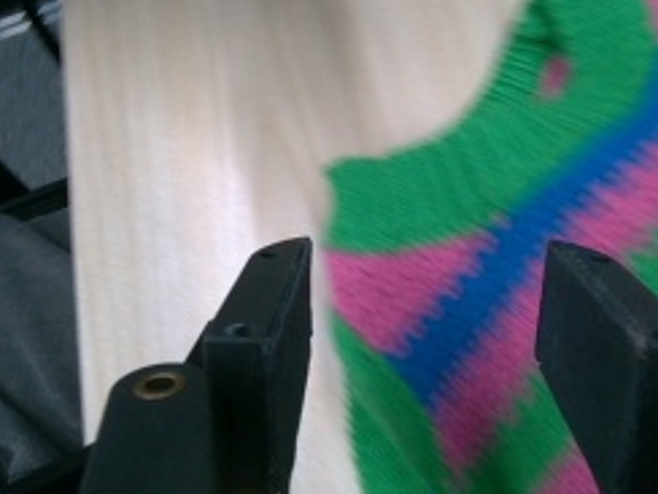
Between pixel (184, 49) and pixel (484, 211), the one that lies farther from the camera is pixel (184, 49).
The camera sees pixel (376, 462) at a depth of 14.6 centimeters.
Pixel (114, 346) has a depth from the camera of 17.6 centimeters.
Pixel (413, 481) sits 14.2 centimeters from the camera.
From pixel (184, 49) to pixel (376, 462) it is 15.2 centimeters.
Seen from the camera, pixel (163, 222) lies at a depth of 18.7 centimeters.
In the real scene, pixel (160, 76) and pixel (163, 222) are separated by 5.6 centimeters, point to point.
